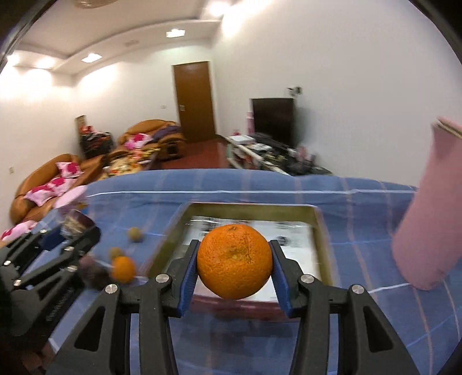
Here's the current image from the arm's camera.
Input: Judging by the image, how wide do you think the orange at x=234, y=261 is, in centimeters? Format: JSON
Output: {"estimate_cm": 4.3}
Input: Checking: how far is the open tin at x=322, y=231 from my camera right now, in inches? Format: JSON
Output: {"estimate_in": 7.5}
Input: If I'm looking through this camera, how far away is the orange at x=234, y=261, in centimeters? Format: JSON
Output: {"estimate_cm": 8.7}
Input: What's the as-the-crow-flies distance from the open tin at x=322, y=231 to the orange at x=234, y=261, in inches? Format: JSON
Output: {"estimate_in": 5.9}
